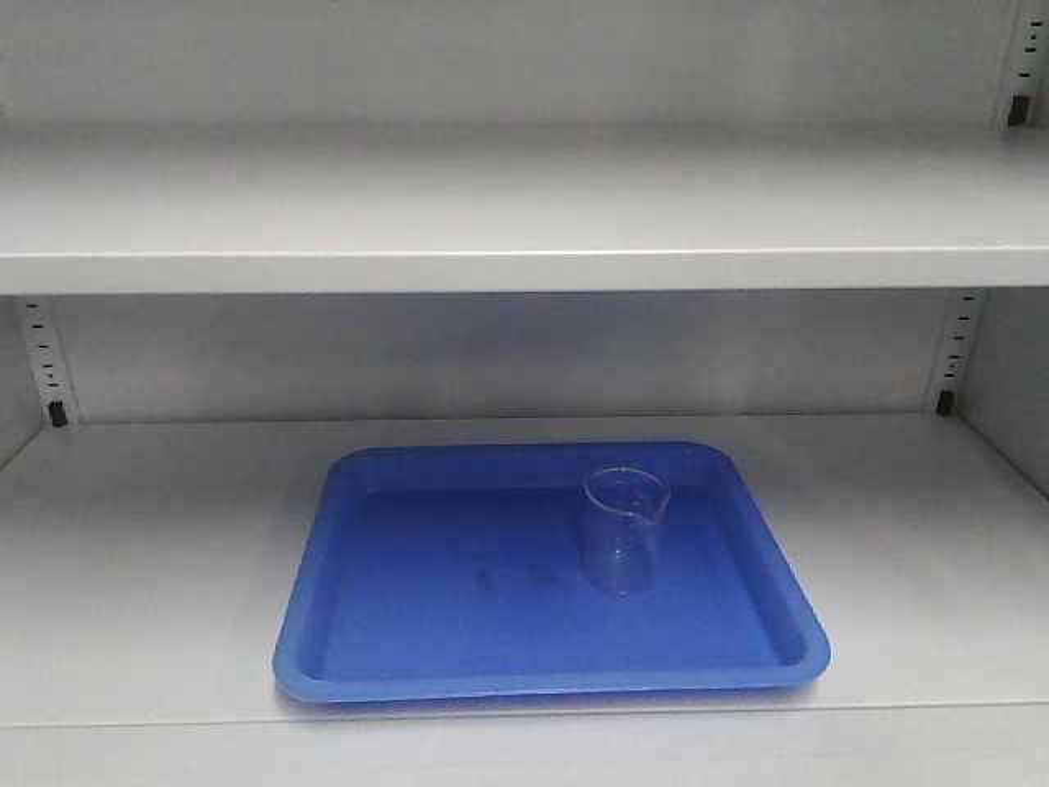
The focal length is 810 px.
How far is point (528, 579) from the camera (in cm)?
57.8
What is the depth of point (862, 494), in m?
0.69
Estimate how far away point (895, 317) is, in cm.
78.1
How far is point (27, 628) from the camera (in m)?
0.53
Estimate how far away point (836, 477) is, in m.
0.71
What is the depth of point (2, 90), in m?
0.65
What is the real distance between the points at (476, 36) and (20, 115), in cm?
38.0
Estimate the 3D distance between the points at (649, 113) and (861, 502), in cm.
37.4
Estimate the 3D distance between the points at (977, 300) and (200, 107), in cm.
71.6
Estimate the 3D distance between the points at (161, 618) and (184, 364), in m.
0.30
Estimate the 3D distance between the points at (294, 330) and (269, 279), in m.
0.41
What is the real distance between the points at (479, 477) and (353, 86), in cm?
34.4
